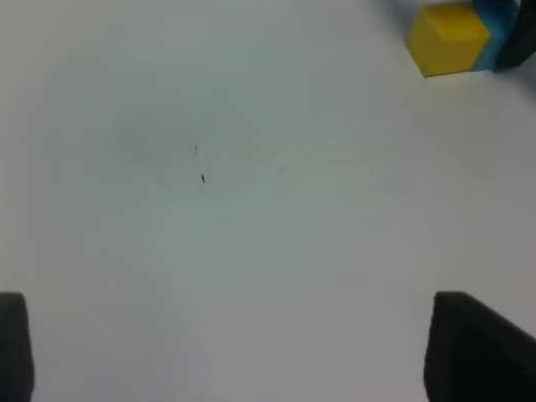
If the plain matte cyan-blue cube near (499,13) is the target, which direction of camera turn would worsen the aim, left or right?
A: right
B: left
B
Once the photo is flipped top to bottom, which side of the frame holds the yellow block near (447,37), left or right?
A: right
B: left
A
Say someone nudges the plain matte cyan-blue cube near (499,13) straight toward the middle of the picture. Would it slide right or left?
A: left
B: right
A
